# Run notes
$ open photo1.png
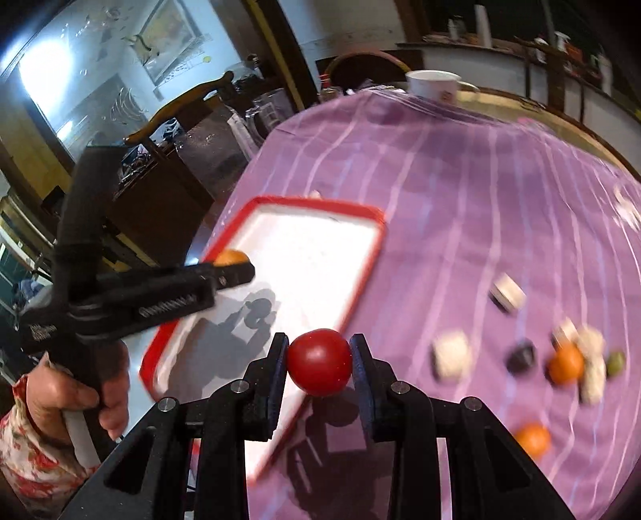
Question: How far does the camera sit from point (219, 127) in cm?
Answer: about 60.3 cm

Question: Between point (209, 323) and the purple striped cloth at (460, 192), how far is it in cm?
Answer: about 34.9 cm

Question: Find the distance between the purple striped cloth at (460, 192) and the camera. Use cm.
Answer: about 25.8 cm

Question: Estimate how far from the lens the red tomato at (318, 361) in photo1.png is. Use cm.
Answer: about 10.4 cm

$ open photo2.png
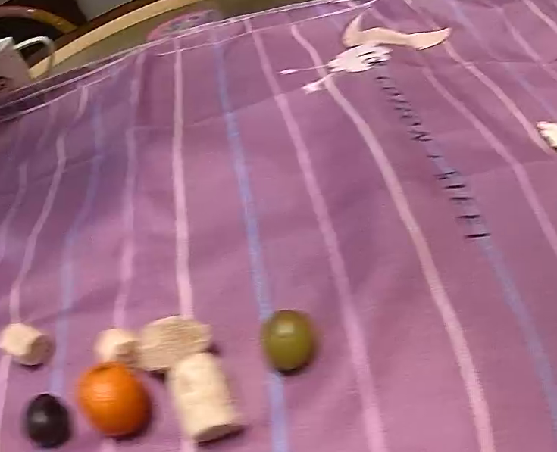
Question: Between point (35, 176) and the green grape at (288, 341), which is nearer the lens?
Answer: the green grape at (288, 341)

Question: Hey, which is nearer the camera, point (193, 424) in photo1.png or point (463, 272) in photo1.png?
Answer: point (193, 424) in photo1.png

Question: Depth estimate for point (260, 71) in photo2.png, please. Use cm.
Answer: about 42.4 cm

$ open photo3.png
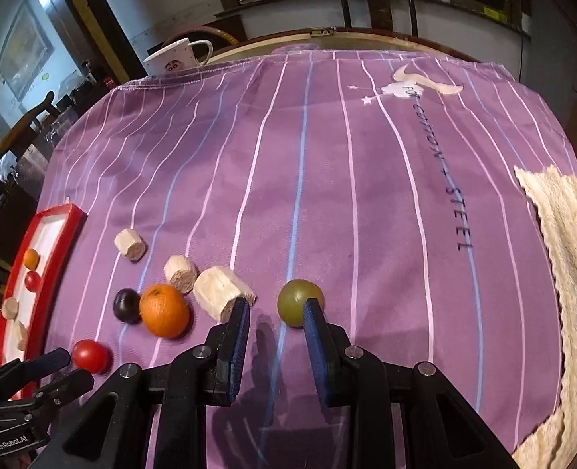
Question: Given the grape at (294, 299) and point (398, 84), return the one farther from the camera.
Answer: point (398, 84)

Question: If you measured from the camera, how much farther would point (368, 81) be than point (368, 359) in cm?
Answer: about 20.4 cm

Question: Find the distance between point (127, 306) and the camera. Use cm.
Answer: about 14.9 cm

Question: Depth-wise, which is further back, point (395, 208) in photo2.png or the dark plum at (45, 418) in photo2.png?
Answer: point (395, 208) in photo2.png

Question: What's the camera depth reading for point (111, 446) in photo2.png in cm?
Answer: about 19.8 cm

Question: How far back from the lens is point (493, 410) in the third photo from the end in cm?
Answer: about 13.4 cm

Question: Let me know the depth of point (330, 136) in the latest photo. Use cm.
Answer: about 22.0 cm

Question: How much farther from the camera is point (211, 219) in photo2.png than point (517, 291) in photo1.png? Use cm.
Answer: 13.4 cm

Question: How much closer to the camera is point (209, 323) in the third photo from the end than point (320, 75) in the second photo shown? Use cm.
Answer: 11.2 cm

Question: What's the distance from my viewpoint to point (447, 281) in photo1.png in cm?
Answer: about 20.6 cm

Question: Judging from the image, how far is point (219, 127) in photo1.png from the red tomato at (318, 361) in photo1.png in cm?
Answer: about 75.5 cm

